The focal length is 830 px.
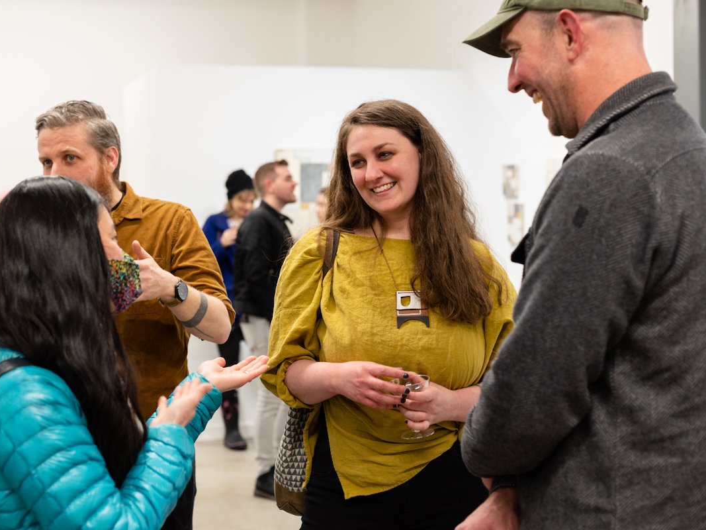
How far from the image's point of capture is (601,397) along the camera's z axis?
1.25m

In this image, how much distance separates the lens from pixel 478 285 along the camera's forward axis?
210 cm

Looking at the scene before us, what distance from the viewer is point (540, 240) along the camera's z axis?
125 cm

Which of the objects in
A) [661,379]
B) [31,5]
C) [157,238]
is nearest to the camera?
[661,379]

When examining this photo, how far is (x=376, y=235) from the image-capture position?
219 centimetres

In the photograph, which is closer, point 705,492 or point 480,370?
point 705,492

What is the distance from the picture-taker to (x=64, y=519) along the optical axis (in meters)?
1.26

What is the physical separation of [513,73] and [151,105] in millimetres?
5369

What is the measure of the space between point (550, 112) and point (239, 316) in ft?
14.3

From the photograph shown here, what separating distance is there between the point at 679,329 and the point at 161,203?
167 centimetres

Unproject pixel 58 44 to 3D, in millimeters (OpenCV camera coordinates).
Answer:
(-3257, -2441, 9081)

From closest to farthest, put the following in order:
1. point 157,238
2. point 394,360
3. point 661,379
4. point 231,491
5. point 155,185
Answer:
point 661,379 → point 394,360 → point 157,238 → point 231,491 → point 155,185

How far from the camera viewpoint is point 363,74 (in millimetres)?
6749

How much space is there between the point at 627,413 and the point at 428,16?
7.49 metres

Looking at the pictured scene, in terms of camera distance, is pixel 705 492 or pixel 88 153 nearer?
pixel 705 492

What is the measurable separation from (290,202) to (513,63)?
4137 mm

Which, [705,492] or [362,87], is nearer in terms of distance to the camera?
[705,492]

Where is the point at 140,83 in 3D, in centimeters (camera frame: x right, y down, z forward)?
(-172, -147, 665)

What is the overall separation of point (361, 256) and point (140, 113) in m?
5.09

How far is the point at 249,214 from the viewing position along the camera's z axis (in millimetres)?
5342

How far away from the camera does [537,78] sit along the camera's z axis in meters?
1.37

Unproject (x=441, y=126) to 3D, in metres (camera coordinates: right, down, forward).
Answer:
(0.72, -1.14, 6.82)

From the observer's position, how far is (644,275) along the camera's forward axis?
46.8 inches
